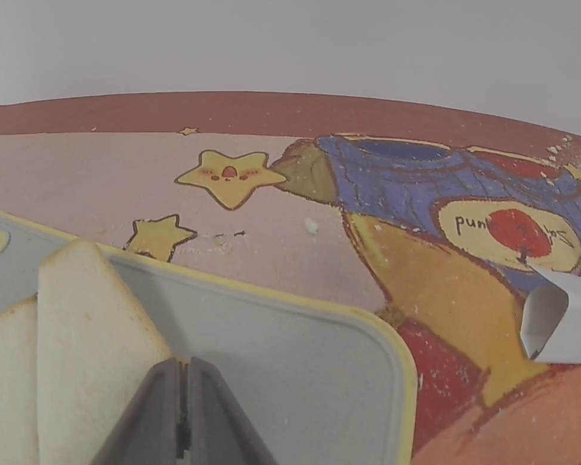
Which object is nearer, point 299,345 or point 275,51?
point 299,345

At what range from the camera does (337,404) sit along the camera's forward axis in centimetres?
9.2

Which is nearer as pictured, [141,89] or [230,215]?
[230,215]

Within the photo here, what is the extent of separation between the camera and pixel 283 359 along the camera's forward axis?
0.102 m

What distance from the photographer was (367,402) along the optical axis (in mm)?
94

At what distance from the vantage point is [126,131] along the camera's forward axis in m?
0.235

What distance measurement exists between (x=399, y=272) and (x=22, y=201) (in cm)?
22.9

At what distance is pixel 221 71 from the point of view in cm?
29.2

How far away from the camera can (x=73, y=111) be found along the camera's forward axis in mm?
283

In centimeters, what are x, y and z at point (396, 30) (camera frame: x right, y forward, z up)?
(10.6, 25.1, 17.3)

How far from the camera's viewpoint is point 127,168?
18.9 centimetres

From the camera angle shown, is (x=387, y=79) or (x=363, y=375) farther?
(x=387, y=79)

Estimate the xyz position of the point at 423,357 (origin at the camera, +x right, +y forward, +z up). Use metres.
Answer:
(0.048, 0.109, -0.043)

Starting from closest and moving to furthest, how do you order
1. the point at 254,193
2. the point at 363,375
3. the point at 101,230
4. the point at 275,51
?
the point at 363,375 → the point at 101,230 → the point at 254,193 → the point at 275,51

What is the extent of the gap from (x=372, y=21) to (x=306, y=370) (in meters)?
0.282

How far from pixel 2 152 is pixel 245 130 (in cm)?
24.7

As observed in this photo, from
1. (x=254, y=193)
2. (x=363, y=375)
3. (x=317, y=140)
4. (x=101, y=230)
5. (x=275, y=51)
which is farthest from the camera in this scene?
(x=275, y=51)

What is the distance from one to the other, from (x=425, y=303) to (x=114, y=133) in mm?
263

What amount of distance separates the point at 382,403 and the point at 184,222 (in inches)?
4.64

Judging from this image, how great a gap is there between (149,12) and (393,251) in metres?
0.320

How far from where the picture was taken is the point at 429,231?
0.157 meters

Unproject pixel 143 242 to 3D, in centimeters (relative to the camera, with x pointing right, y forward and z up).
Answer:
(-7.1, 13.9, -0.6)

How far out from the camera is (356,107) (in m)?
0.274
